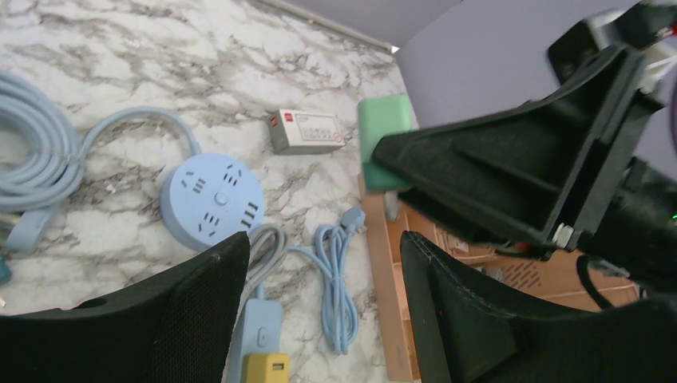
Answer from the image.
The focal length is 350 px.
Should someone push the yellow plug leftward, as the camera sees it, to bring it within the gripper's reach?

No

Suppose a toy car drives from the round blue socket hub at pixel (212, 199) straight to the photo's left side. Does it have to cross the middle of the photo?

No

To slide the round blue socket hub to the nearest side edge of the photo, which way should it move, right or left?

Left

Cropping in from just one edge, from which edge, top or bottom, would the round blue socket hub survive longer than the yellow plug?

Bottom

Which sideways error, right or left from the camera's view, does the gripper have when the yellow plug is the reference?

Right

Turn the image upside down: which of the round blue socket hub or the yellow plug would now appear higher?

The yellow plug

